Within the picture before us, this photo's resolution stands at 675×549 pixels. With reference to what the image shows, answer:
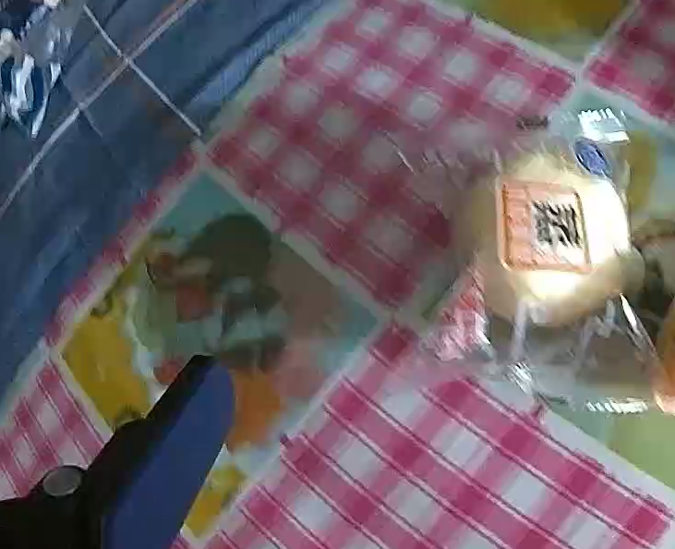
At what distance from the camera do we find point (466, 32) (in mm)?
235

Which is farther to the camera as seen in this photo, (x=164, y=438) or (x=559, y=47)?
(x=559, y=47)

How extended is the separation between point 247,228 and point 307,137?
4.8 centimetres

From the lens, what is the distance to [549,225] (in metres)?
0.149

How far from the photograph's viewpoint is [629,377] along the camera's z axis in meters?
0.148

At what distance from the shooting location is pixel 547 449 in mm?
173

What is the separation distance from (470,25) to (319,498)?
21.0 centimetres

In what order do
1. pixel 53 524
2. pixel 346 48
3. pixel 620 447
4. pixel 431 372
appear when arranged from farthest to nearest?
pixel 346 48, pixel 431 372, pixel 620 447, pixel 53 524

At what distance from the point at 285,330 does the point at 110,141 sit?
15.5 cm

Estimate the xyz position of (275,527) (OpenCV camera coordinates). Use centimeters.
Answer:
(-2.6, 9.3, 19.5)

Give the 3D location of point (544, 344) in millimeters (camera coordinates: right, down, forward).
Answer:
(57, 20, 150)

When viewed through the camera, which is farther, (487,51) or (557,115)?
(487,51)

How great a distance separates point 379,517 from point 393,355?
0.191ft

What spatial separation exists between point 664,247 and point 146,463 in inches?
7.07

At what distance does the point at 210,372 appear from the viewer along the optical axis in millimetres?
104

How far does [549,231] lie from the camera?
0.148 metres

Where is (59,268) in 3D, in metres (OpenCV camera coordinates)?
(-0.145, 0.001, 0.270)

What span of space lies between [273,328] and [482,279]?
9.9 centimetres

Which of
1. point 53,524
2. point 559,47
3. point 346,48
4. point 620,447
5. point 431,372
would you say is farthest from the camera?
point 346,48

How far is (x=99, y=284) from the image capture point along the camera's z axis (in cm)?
25.8

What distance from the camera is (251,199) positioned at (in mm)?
243

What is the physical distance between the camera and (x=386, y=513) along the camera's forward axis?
0.184 m

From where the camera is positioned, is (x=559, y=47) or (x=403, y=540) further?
(x=559, y=47)
